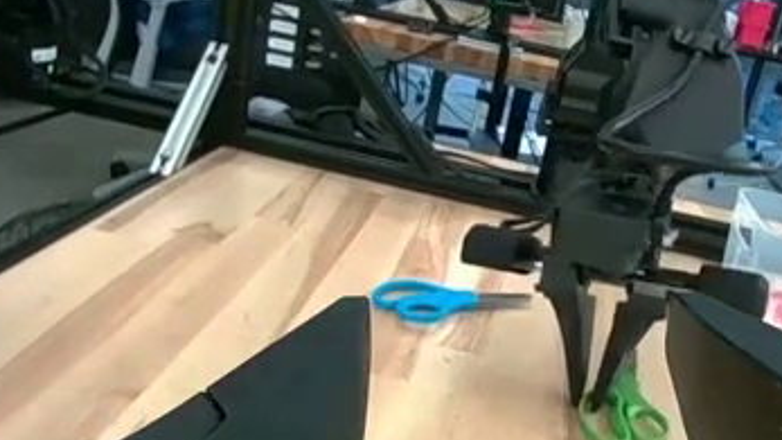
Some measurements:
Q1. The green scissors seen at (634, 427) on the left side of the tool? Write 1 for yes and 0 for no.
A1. 0

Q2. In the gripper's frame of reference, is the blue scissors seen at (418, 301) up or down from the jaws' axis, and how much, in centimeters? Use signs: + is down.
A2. 19.6

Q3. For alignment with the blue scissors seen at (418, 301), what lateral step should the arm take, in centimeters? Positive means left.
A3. 4.8

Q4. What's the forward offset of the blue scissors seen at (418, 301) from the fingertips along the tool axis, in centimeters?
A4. 38.3

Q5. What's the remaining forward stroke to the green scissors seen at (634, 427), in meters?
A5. 0.277

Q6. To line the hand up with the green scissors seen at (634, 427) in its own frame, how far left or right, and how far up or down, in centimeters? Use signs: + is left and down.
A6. -9.0, 22.7

